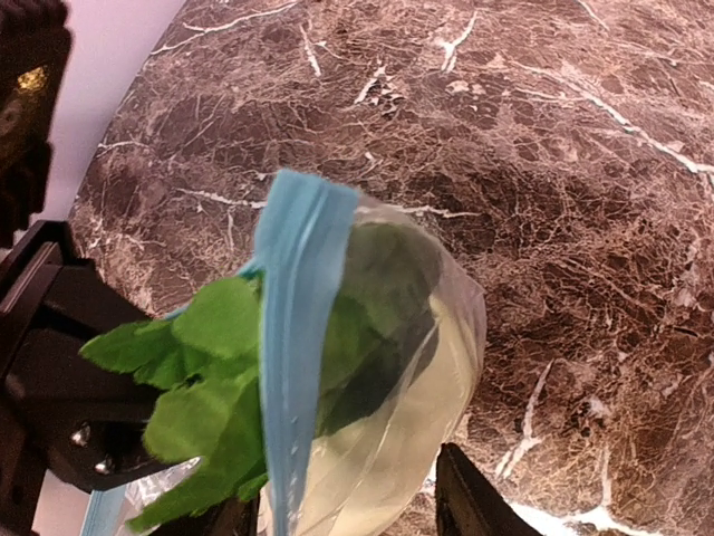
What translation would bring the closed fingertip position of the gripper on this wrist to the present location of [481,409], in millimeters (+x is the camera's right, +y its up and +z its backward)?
(75, -27, -103)

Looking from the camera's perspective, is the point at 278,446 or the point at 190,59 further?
the point at 190,59

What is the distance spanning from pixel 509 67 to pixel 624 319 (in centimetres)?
18.4

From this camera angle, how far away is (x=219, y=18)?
1.328ft

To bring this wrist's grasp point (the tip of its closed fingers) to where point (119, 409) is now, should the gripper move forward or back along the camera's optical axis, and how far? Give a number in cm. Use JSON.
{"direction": "back", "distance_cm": 1.7}

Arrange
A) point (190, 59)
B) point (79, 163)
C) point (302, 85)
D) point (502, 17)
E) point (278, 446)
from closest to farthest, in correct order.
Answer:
point (278, 446), point (502, 17), point (302, 85), point (190, 59), point (79, 163)

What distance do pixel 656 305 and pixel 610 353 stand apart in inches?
1.53

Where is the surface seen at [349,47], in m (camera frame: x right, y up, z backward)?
(0.002, 0.192, -0.294)

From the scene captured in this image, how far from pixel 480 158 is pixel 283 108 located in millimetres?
175

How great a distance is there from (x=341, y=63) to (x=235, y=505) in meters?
0.318

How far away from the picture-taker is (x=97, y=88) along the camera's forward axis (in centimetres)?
44.8

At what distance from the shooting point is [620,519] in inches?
5.68

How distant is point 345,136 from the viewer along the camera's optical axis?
10.79 inches

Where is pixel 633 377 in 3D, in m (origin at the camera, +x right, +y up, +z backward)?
(0.156, -0.060, -0.163)

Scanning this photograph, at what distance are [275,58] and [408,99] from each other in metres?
0.160

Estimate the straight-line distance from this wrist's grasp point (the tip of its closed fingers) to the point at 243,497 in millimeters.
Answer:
31

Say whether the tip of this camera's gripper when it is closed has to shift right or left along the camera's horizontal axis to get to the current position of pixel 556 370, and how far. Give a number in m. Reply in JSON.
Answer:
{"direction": "right", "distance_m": 0.114}

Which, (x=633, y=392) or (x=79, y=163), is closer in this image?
(x=633, y=392)

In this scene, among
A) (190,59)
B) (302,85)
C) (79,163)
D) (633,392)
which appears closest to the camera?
(633,392)

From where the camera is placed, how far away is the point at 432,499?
0.194 m

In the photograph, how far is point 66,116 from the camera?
0.433 m

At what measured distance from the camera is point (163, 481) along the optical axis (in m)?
0.279

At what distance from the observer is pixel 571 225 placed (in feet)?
0.638

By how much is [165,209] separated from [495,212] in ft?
0.993

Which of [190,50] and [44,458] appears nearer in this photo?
[44,458]

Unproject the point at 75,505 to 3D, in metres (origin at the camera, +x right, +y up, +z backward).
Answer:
(-0.353, -0.307, -0.343)

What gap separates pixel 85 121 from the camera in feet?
1.493
